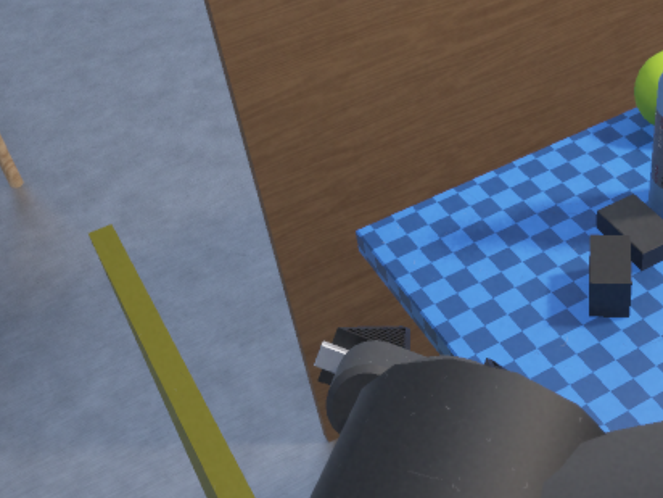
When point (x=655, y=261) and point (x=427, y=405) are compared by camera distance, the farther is point (x=655, y=261).
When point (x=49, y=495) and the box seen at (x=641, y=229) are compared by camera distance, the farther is point (x=49, y=495).
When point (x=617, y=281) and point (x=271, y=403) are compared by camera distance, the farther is point (x=271, y=403).
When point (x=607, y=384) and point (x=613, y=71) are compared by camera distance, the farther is point (x=613, y=71).
